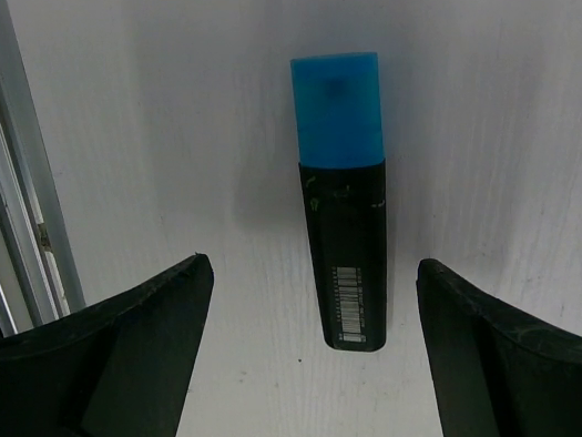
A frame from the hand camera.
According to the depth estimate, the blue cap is 13cm from the camera.
